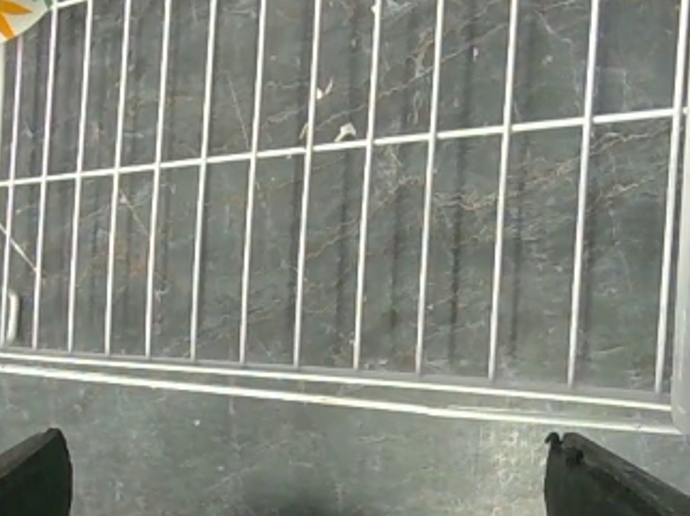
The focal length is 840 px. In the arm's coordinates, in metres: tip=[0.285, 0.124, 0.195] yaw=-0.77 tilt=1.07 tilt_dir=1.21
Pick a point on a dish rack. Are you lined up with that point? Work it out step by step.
Dish rack: pixel (373, 225)
Spot straight below the gripper: (605, 433)
Offset right in the image: about -0.095 m
Offset up in the image: about 0.086 m
Image right, in the arm's axes = (cos(yaw), sin(yaw)) = (cos(-0.77), sin(-0.77)) = (0.718, -0.696)
Image up, in the arm's axes = (-sin(yaw), cos(yaw)) = (0.696, 0.718)
Move = offset right * image right + offset up * image up = -0.095 * (0.718, -0.696) + 0.086 * (0.696, 0.718) = (-0.008, 0.128) m
Target = tip + move = (0.285, 0.124) + (-0.008, 0.128) = (0.277, 0.252) m
Distance to move = sqrt((-0.008)^2 + 0.128^2) = 0.128 m
Lined up (within 0.02 m)? 0.128 >= 0.02, so no
